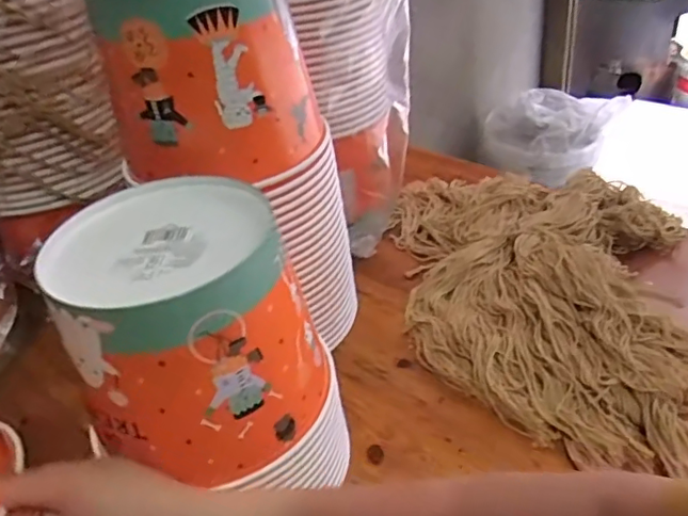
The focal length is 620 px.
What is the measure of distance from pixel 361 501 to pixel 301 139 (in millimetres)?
258

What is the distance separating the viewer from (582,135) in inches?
57.50

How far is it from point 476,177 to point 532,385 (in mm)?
365

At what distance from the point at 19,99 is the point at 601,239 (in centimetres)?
53.6

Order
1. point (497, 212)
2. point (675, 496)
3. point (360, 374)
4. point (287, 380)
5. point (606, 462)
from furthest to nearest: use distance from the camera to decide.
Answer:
1. point (497, 212)
2. point (360, 374)
3. point (606, 462)
4. point (287, 380)
5. point (675, 496)

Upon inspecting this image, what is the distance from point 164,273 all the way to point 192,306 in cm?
3.9

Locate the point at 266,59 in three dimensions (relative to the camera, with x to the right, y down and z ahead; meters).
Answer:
(-0.053, -0.136, 0.426)

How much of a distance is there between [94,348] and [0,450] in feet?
0.330

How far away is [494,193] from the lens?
2.222 ft

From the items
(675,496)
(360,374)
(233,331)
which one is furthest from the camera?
(360,374)

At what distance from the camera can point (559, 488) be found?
0.990 ft

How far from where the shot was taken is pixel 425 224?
2.223 feet

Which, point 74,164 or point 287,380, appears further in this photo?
point 74,164

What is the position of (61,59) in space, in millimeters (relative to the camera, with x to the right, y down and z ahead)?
(-234, -165, 529)

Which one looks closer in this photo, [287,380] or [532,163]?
[287,380]

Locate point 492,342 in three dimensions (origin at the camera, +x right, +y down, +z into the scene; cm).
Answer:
(12.3, 7.0, 50.6)

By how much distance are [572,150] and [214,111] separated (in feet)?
4.047

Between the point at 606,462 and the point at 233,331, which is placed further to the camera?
the point at 606,462

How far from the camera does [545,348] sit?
0.494 meters

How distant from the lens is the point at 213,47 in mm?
400

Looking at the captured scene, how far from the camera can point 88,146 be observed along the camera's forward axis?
564 mm

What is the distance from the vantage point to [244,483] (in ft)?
1.221

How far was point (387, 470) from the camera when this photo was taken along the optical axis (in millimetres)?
456
